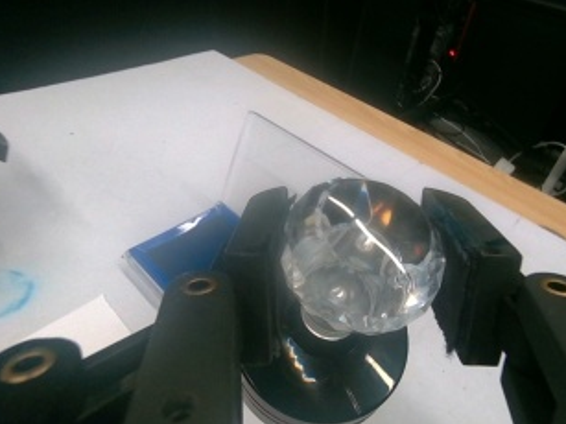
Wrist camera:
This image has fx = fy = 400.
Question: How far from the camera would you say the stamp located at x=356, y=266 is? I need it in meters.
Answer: Somewhere near 0.081 m.

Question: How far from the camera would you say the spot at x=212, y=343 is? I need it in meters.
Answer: Somewhere near 0.059 m.

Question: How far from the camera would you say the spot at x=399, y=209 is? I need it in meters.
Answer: Somewhere near 0.089 m.

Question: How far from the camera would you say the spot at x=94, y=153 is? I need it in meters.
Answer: Somewhere near 0.419 m.

